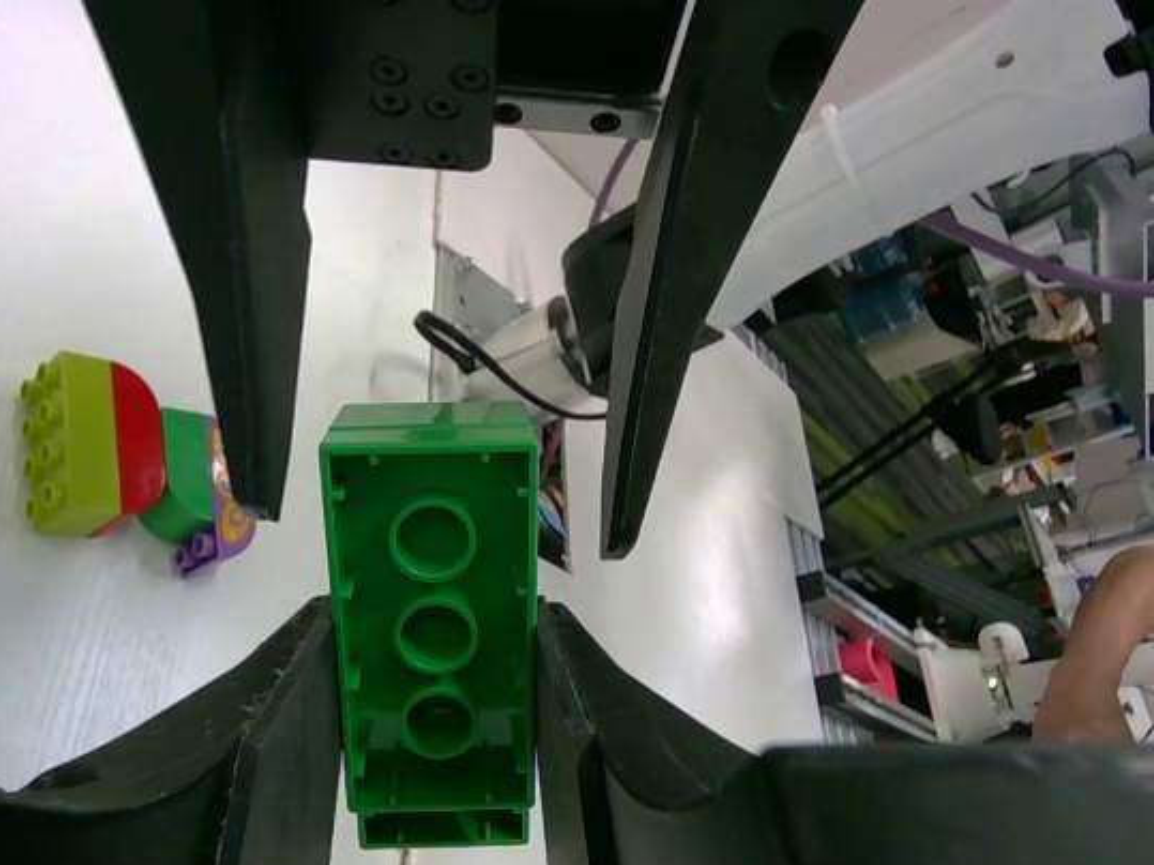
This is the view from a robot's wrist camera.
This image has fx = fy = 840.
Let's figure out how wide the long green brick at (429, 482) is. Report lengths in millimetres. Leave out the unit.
31
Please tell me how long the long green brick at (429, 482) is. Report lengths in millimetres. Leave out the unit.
76
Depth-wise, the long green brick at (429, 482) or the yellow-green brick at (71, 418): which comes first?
long green brick
